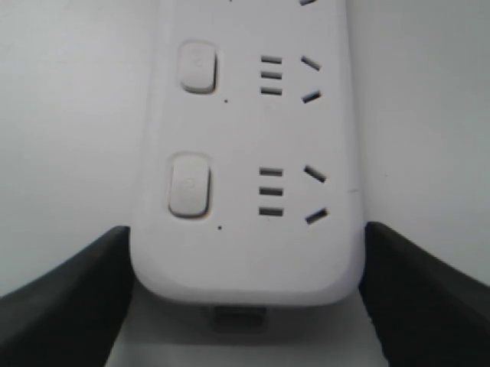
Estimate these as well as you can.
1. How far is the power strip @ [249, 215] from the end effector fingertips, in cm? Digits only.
1.8
